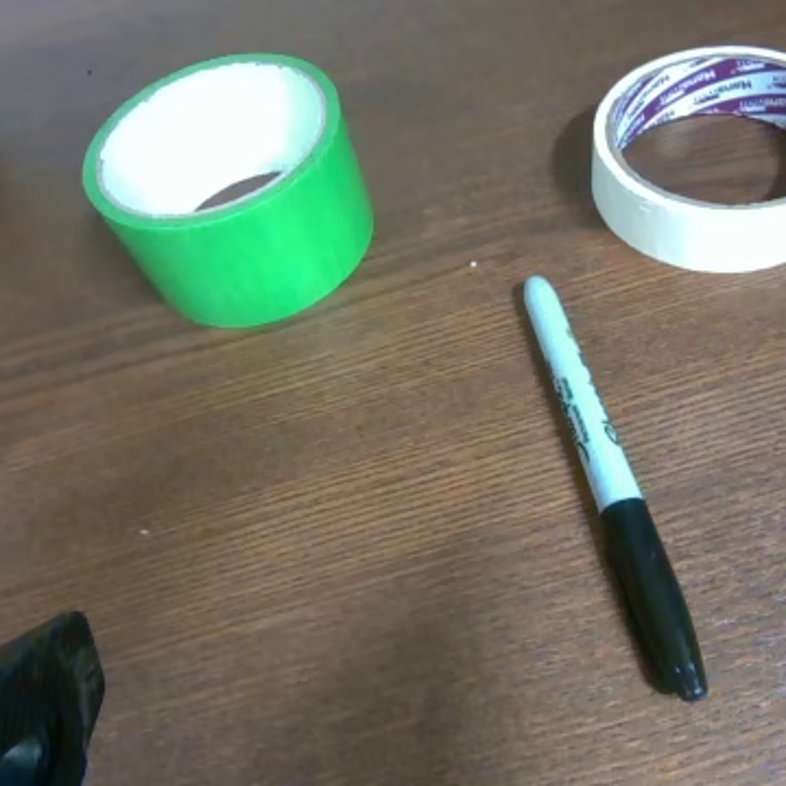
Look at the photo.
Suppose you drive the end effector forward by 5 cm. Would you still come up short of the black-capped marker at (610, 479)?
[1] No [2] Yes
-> 2
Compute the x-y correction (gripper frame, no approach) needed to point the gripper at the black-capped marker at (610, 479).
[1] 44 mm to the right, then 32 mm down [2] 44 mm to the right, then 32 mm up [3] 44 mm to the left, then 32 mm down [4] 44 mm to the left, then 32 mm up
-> 1
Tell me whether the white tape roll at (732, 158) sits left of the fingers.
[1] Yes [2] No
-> 2
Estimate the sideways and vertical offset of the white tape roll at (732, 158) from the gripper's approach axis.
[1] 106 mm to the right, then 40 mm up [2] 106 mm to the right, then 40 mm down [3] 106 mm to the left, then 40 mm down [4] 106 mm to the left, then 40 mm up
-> 1
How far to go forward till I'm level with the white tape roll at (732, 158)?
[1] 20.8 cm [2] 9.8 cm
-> 1
